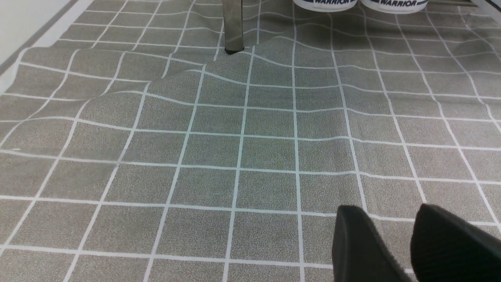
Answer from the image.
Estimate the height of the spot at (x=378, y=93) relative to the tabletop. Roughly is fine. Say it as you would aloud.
Zero millimetres.
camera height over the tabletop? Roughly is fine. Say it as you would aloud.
Two hundred five millimetres.
